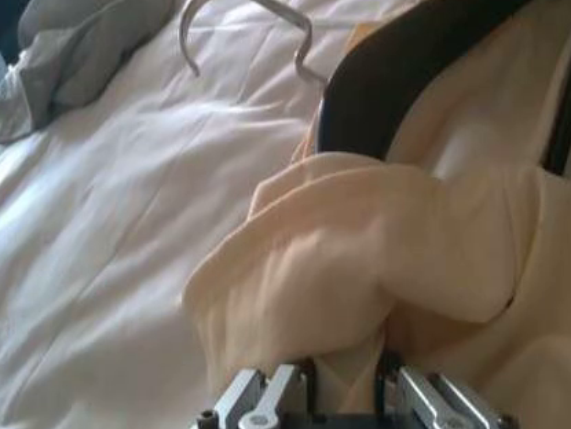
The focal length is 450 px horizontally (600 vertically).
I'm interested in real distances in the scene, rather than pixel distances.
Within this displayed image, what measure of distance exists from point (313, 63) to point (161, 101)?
0.24m

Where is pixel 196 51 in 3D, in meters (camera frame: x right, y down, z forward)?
(-0.113, -0.155, 0.580)

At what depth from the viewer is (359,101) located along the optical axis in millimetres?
235

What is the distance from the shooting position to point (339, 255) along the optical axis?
18.0 cm

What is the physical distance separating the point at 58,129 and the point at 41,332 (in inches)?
18.28

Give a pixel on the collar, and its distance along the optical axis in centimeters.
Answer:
(355, 279), 17.5 centimeters

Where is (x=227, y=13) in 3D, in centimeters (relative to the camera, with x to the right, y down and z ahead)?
(-7.5, -19.7, 59.2)

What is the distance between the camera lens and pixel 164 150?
1.501 ft

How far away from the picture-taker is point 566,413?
0.474 ft

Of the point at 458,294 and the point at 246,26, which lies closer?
the point at 458,294

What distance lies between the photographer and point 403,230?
17.7cm

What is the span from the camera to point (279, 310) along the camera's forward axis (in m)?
0.18

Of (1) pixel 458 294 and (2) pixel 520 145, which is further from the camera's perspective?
(2) pixel 520 145

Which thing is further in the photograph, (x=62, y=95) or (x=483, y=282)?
(x=62, y=95)

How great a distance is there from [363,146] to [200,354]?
0.14m

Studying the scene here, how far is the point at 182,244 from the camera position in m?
0.36

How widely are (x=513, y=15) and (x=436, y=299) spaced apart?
0.18 meters

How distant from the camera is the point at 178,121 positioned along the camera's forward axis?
484mm
